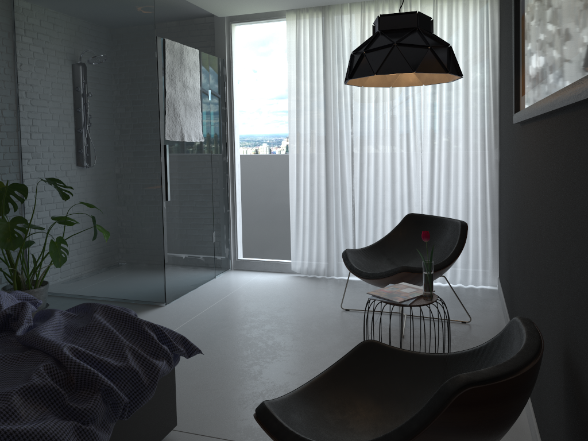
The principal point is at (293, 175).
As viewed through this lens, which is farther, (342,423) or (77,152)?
(77,152)

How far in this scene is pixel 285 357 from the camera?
299 centimetres

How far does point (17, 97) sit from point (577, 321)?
4.46 m

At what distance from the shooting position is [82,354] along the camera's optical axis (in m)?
1.65

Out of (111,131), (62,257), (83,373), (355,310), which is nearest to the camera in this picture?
(83,373)

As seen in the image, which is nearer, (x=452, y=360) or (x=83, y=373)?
(x=83, y=373)

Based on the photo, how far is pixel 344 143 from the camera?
4644mm

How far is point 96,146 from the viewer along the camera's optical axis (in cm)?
412

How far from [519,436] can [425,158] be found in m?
2.60

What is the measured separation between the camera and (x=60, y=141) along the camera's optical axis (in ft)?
13.9

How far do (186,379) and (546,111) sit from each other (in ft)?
7.23

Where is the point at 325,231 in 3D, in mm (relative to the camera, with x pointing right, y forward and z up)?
(294, 4767, -531)

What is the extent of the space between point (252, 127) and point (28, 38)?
209 centimetres

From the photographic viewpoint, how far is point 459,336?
325 cm

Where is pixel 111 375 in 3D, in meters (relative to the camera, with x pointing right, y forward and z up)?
(-0.60, 1.67, -0.66)

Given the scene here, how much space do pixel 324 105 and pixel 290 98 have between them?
0.36 m

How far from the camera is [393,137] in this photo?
444 cm

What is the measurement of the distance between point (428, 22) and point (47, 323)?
2.18m

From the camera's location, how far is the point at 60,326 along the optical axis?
6.08ft

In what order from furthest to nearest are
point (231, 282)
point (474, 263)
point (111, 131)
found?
1. point (231, 282)
2. point (474, 263)
3. point (111, 131)

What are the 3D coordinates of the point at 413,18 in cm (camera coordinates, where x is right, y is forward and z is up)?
(58, 247, 77)

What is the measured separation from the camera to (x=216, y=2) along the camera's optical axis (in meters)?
4.33

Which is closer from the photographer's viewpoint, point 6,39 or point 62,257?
point 62,257
